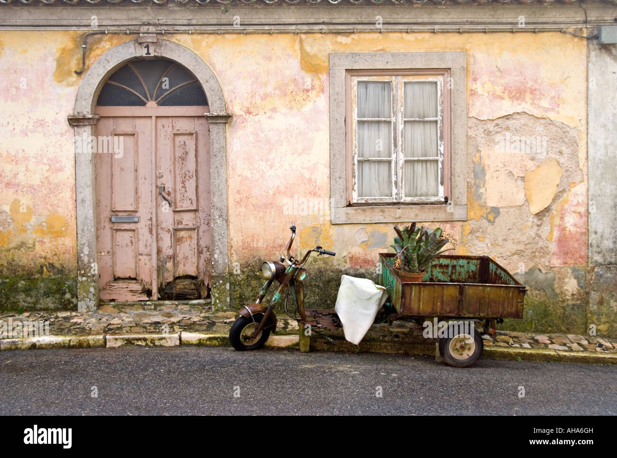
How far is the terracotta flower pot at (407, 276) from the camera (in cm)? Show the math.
Edge pixels: (394, 271), (424, 274)
Physical size ~ 32.1 cm
Size in the image = sqrt((424 - 394)**2 + (274 - 271)**2) = 30 px
Focal length ~ 550 px
Distance = focal length * physical size / size in the image = 550 * 32.1 / 30 = 588.5 cm
